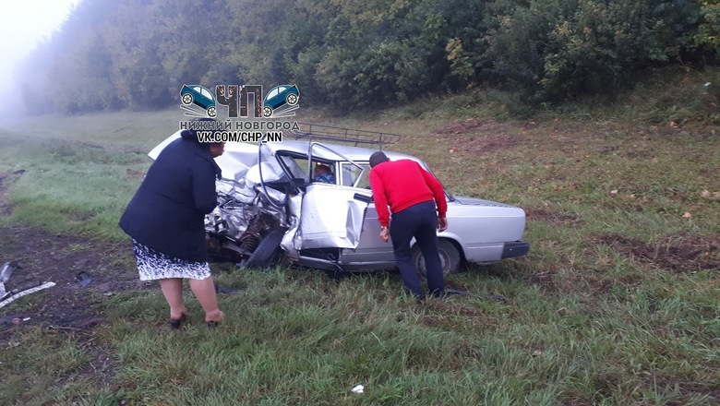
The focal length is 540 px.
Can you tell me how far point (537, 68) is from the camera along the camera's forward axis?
13914mm

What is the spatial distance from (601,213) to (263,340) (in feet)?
17.6

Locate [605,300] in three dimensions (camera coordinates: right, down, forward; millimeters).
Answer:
(2084, 828, 4594)

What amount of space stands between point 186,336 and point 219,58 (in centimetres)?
3442

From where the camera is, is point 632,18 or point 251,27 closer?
point 632,18

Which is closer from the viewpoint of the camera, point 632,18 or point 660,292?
point 660,292

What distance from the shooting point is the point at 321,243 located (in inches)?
186

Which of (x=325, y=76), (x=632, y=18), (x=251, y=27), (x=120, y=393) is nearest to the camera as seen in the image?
(x=120, y=393)

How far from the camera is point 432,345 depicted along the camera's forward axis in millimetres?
3564

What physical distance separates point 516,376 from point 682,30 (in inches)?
468

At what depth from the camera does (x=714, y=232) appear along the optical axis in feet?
20.4

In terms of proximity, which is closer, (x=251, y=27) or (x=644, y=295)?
(x=644, y=295)

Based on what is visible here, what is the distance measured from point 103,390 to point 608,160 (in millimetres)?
8959

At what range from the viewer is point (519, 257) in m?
5.89

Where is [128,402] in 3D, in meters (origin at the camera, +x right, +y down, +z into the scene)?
(-1.27, 1.09, 2.96)

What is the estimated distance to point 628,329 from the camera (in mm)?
3896

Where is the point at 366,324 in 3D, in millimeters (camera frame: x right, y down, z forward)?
(42, 855, 3805)

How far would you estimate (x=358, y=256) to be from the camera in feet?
15.9

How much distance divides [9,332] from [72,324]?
394mm

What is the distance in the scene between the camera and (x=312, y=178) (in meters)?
5.33

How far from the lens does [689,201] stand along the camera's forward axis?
738cm

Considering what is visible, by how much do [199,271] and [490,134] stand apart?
1085cm

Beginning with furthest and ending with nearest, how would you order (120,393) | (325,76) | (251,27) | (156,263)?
1. (251,27)
2. (325,76)
3. (156,263)
4. (120,393)
